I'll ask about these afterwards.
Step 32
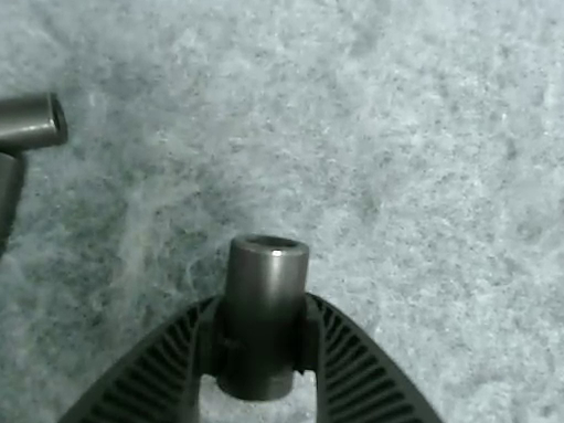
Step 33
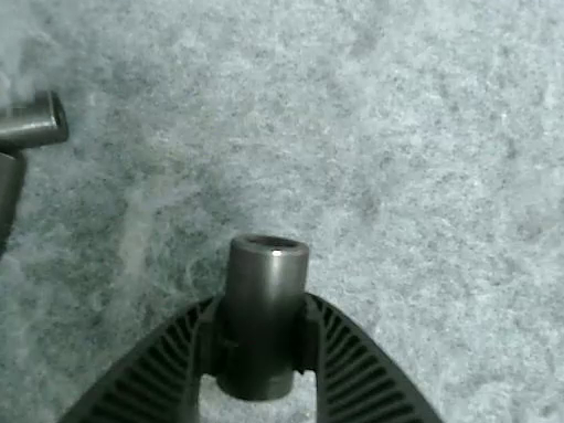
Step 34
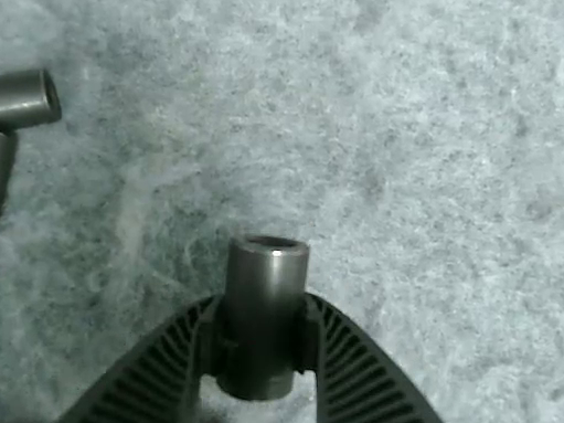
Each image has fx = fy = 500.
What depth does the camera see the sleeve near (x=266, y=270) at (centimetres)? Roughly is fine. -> About 12 cm.
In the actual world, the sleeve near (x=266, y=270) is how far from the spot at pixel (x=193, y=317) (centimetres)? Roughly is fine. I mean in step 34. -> About 2 cm.
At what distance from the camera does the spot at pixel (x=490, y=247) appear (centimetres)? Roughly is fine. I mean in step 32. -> About 18 cm.
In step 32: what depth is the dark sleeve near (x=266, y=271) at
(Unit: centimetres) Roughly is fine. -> About 12 cm.
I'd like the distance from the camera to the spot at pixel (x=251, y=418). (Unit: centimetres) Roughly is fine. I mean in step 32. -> About 15 cm.
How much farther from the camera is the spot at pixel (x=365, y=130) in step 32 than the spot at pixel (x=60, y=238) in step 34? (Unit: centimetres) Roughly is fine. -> 3 cm.
